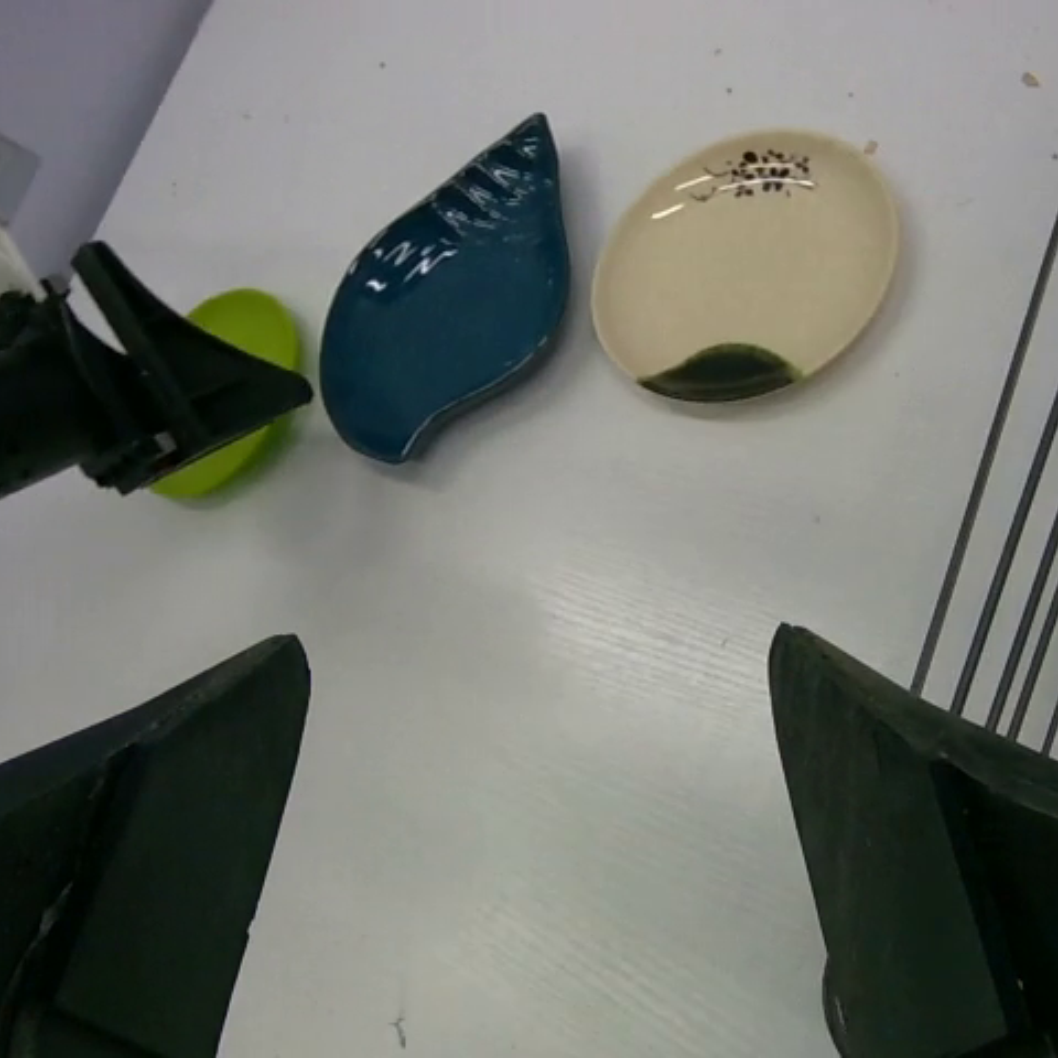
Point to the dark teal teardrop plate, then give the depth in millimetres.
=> (455, 298), 496 mm
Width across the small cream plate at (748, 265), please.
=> Looks like 152 mm.
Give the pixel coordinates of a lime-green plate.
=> (252, 322)
